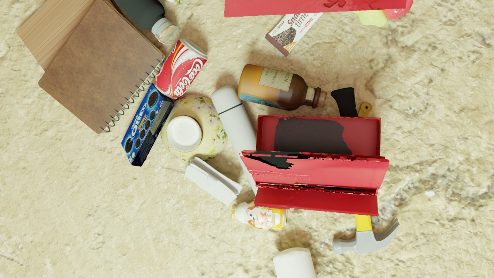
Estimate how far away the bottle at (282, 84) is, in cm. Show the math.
Edge pixels: (239, 80), (325, 100)
True size across the view ≈ 16.2 cm
Size in the image = √((325 − 239)² + (100 − 80)²) = 88 px
Focal length ≈ 350 px
Distance from the camera = focal length × true size ÷ size in the image = 350 × 16.2 ÷ 88 = 64.4 cm
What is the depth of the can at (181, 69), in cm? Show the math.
Edge pixels: (196, 44), (164, 94)
True size across the view ≈ 11.3 cm
Size in the image = √((196 − 164)² + (94 − 44)²) = 59 px
Distance from the camera = focal length × true size ÷ size in the image = 350 × 11.3 ÷ 59 = 67.0 cm
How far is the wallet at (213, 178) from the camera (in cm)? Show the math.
Edge pixels: (188, 165), (236, 197)
True size across the view ≈ 11.7 cm
Size in the image = √((236 − 188)² + (197 − 165)²) = 58 px
Distance from the camera = focal length × true size ÷ size in the image = 350 × 11.7 ÷ 58 = 70.6 cm
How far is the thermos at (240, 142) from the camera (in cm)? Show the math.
Edge pixels: (213, 92), (257, 192)
True size across the view ≈ 21.1 cm
Size in the image = √((257 − 213)² + (192 − 92)²) = 109 px
Distance from the camera = focal length × true size ÷ size in the image = 350 × 21.1 ÷ 109 = 67.8 cm
